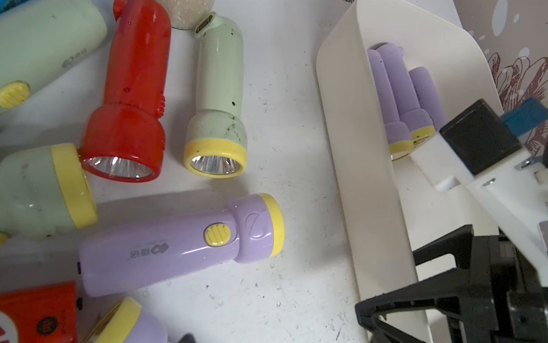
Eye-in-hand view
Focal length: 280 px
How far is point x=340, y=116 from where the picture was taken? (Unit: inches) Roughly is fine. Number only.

11

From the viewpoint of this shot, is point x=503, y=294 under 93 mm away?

No

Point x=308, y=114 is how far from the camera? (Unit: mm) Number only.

300

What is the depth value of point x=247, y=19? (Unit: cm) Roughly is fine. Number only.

29

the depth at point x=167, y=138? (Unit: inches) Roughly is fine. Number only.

9

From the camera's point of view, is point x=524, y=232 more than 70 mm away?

Yes

